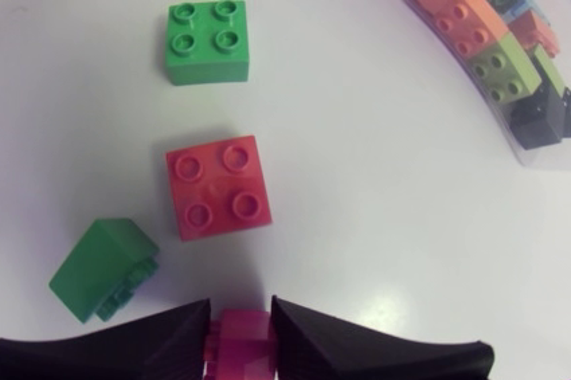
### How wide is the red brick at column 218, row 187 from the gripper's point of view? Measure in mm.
Around 31 mm across.

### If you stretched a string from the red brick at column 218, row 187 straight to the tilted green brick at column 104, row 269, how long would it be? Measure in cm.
My estimate is 4.6 cm.

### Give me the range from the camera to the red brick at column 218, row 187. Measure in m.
Roughly 0.101 m from the viewpoint.

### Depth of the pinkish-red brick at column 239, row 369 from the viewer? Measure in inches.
About 3.4 in.

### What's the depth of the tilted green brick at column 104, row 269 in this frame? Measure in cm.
The camera is 9.0 cm from the tilted green brick at column 104, row 269.

